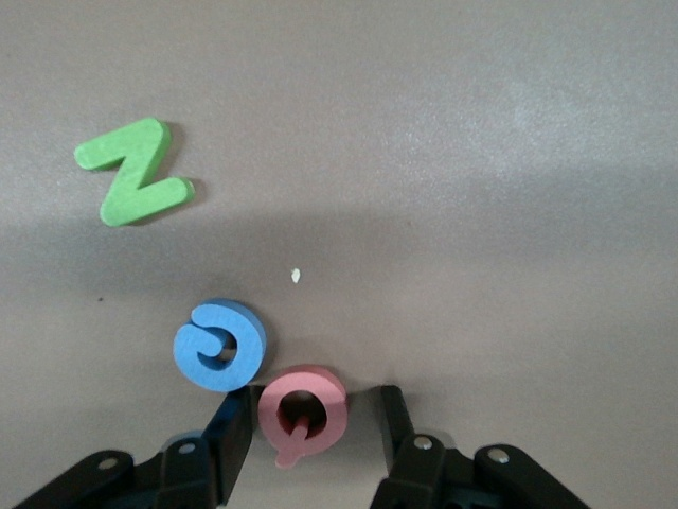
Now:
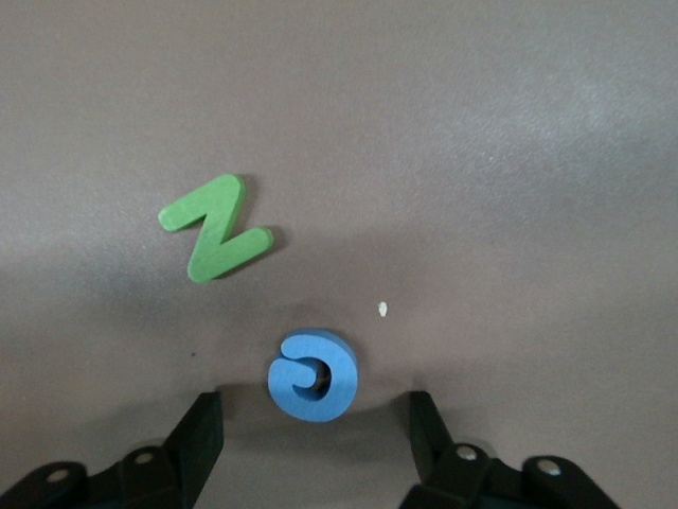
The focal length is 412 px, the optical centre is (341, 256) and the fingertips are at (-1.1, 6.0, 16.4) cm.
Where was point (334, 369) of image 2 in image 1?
[240, 343]
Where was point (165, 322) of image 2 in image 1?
[74, 264]
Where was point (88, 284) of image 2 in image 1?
out of view
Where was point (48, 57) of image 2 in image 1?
out of view
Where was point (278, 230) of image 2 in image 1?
[199, 183]
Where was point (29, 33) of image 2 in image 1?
out of view
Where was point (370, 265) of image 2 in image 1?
[288, 230]
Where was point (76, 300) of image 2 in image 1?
out of view
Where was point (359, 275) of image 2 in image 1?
[276, 238]
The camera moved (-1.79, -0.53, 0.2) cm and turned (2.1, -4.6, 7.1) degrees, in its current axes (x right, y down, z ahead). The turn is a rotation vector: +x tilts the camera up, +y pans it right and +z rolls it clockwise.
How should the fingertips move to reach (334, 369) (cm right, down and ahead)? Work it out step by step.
Same point in image 1: (240, 343)
Lens distortion: small
Without the rotation = (240, 343) rotated by (-2.1, 4.6, -7.1) degrees = (286, 367)
Disparity in x = 286 - 334 = -48 px
Pixels from centre = 286 - 341 = -55 px
Depth = (focal length × move right - pixels from centre × move ahead) / disparity = (412 × (-1.79) - (-55) × 0.2) / (-48) = (-737.48 - (-11)) / (-48) = -726.48 / (-48) = 15.1 cm
Right of the camera = (x - centre x) × depth / focal length = (334 - 341) × 15.1 / 412 = -0.3 cm
Down from the camera = (y - centre y) × depth / focal length = (369 - 256) × 15.1 / 412 = 4.1 cm
Offset = (right, down, depth) - fingertips = (-0.3, 4.1, 15.1) - (-1.1, 6.0, 16.4) = (0.8, -1.9, -1.3) cm
Between the fingers? no
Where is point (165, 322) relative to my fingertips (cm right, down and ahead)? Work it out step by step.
Same point in image 1: (74, 264)
Lens distortion: small
Without the rotation = (74, 264) rotated by (-2.1, 4.6, -7.1) degrees = (122, 308)
Disparity in x = 122 - 165 = -43 px
Pixels from centre = 122 - 341 = -219 px
Depth = (focal length × move right - pixels from centre × move ahead) / disparity = (412 × (-1.79) - (-219) × 0.2) / (-43) = (-737.48 - (-43.8)) / (-43) = -693.68 / (-43) = 16.1 cm
Right of the camera = (x - centre x) × depth / focal length = (165 - 341) × 16.1 / 412 = -6.9 cm
Down from the camera = (y - centre y) × depth / focal length = (322 - 256) × 16.1 / 412 = 2.6 cm
Offset = (right, down, depth) - fingertips = (-6.9, 2.6, 16.1) - (-1.1, 6.0, 16.4) = (-5.8, -3.4, -0.3) cm
Between the fingers? no
